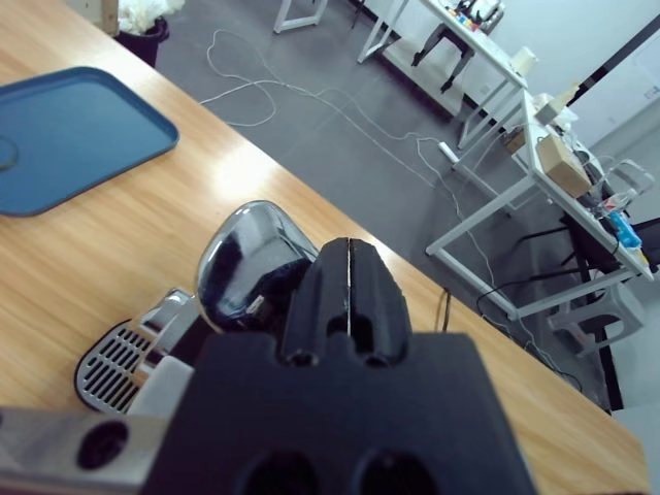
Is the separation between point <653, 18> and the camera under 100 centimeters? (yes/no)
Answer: no
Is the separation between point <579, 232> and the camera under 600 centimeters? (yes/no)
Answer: yes
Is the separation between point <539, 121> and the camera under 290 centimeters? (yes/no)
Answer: yes
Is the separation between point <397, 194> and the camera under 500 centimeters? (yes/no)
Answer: yes
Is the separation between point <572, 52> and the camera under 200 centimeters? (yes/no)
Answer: no
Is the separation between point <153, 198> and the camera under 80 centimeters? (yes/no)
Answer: yes
